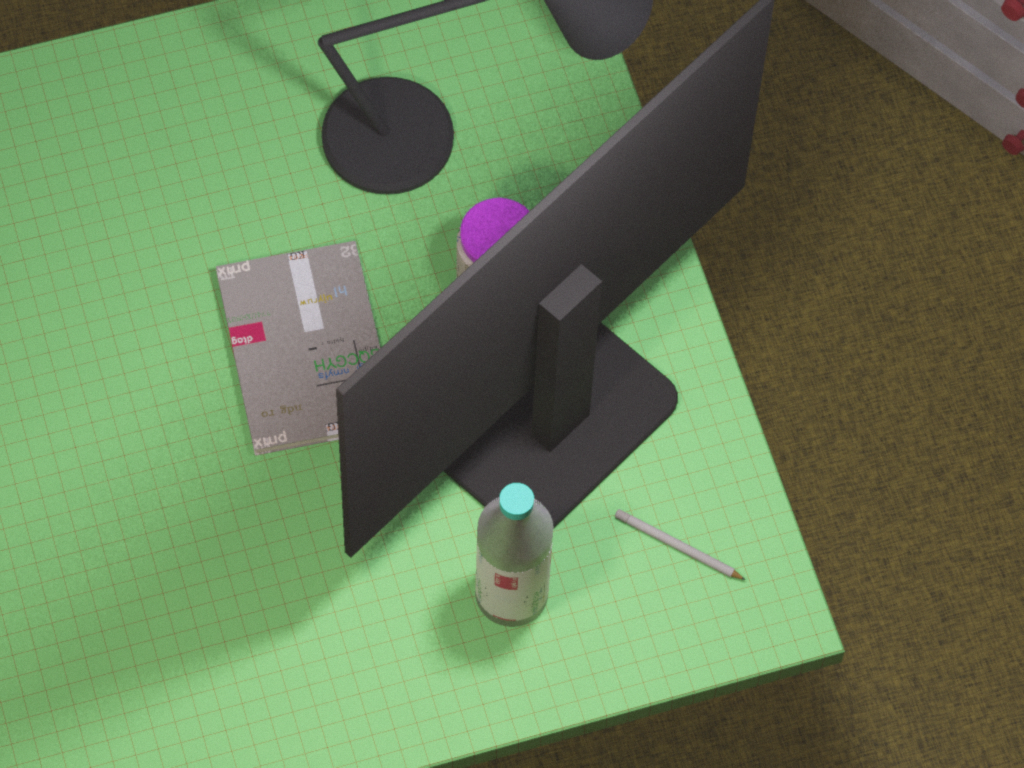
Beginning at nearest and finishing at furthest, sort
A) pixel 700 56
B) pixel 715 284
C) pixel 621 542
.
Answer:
1. pixel 700 56
2. pixel 621 542
3. pixel 715 284

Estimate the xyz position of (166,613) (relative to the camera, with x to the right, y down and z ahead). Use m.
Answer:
(-0.322, 0.214, 3.259)

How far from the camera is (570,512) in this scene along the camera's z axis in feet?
10.864

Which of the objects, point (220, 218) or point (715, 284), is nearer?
point (220, 218)

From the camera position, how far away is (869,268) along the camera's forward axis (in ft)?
13.884

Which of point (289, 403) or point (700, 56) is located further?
point (289, 403)

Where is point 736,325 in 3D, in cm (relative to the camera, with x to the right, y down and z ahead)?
(26.9, -7.0, 419.3)

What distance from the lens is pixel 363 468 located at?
302.9 centimetres

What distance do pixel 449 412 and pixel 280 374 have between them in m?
0.302

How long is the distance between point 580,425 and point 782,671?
308mm

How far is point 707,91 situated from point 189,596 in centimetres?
68.4

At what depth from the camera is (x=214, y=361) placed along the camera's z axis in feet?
11.084

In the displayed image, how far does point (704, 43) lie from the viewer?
172.08 inches

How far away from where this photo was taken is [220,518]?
3.304 m

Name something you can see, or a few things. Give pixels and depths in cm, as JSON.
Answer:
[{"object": "pen", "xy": [677, 544], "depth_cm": 329.2}, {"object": "monitor", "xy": [540, 308], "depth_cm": 310.3}]

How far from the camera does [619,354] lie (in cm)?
338.0

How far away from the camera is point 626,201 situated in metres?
3.104

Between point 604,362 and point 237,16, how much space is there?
0.541m
